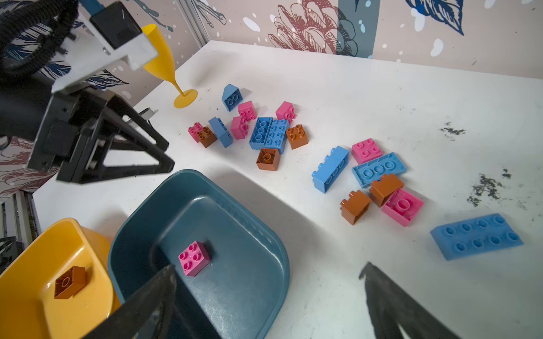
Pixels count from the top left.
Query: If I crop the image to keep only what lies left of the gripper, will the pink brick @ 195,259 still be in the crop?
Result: Yes
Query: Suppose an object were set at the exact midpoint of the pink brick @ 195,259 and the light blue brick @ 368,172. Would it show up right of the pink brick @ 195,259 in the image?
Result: Yes
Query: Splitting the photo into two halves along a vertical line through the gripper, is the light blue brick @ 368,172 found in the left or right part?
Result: Right
